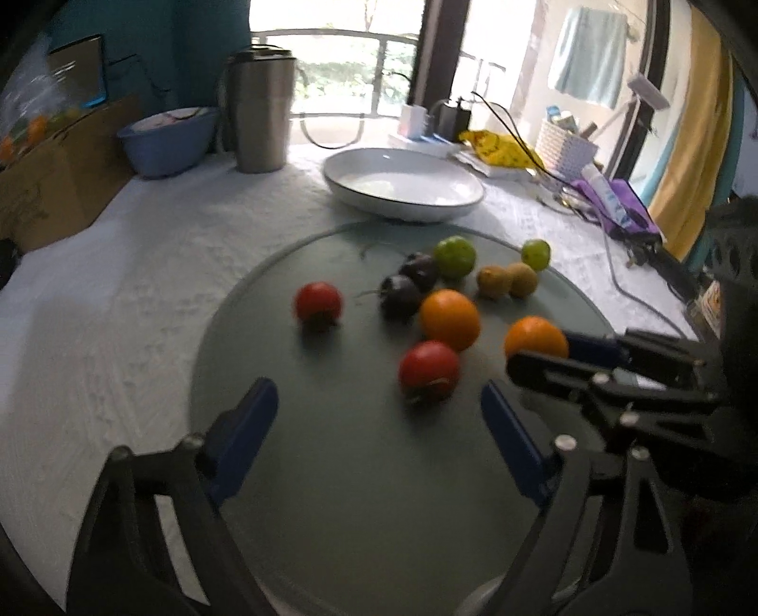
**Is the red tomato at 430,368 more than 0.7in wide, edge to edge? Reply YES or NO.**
YES.

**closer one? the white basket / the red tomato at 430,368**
red tomato

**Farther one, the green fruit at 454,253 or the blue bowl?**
blue bowl

